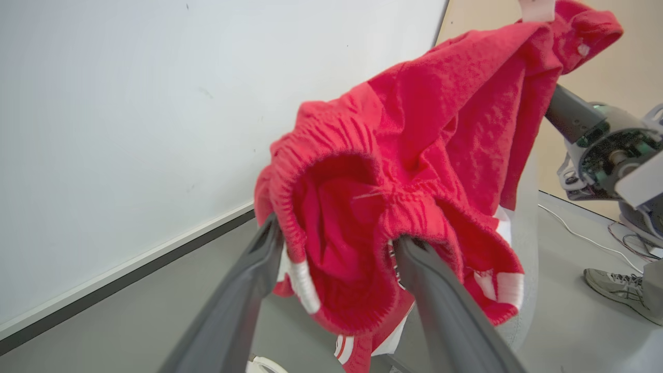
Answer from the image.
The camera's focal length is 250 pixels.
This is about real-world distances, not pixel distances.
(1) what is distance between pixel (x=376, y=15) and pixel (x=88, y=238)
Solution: About 1093 millimeters.
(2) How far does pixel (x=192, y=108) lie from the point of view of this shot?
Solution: Close to 564 millimeters.
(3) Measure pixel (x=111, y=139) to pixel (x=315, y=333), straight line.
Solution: It comes to 610 millimeters.
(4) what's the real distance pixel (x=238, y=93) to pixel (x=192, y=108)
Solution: That's roughly 126 millimeters.
